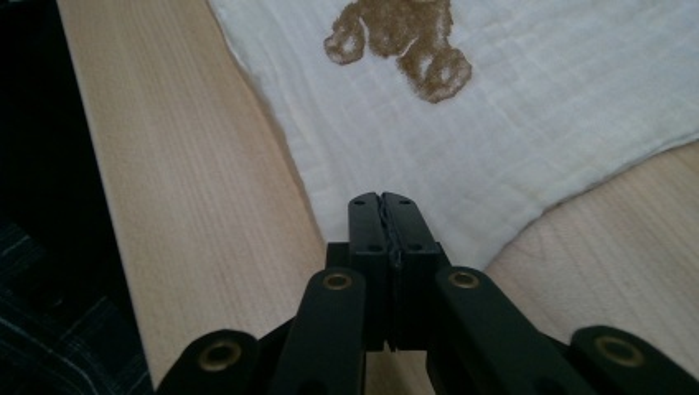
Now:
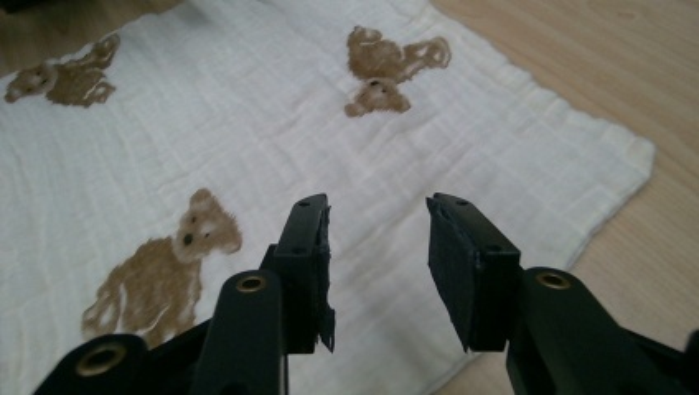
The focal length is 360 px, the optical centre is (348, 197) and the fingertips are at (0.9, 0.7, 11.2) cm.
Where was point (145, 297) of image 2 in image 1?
[389, 29]
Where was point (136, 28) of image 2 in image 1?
out of view
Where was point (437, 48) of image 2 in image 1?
out of view
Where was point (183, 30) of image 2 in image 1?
out of view
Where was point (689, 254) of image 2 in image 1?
out of view
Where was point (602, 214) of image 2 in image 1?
out of view
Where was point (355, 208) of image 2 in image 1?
out of view
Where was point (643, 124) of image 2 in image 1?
out of view
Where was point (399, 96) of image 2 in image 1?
out of view
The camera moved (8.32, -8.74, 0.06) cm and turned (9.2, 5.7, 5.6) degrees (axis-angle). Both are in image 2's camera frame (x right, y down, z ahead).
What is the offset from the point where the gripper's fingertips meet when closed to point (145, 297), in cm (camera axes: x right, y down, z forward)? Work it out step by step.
Match in image 1: (389, 29)
Lens distortion: small
Without the rotation = (389, 29) rotated by (-9.2, -5.7, -5.6) degrees = (339, 94)
Disparity in y = 94 − 297 = -203 px
Pixels from centre = 94 − 197 = -103 px
Depth = (focal length × move down − pixels from centre × move ahead) ÷ disparity = (360 × (-8.74) − (-103) × 0.06) ÷ (-203) = (-3146.4 − (-6.18)) ÷ (-203) = -3140.22 ÷ (-203) = 15.5 cm
Right of the camera = (x − centre x) × depth ÷ focal length = (145 − 348) × 15.5 ÷ 360 = -8.7 cm
Down from the camera = (y − centre y) × depth ÷ focal length = (297 − 197) × 15.5 ÷ 360 = 4.3 cm
From the fingertips = (right, down, depth) − fingertips = (-8.7, 4.3, 15.5) − (0.9, 0.7, 11.2) = (-9.6, 3.6, 4.3) cm
Between the fingers? no
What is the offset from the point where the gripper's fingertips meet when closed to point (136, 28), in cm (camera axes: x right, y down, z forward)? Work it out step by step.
Match in image 1: out of view, so can't triangulate
Depth ≈ 25.6 cm
Right of the camera ≈ -15.3 cm
Down from the camera ≈ -12.2 cm
From the fingertips = (right, down, depth) − fingertips = (-15.3, -12.2, 25.6) − (0.9, 0.7, 11.2) = (-16.2, -12.9, 14.4) cm
Between the fingers? no
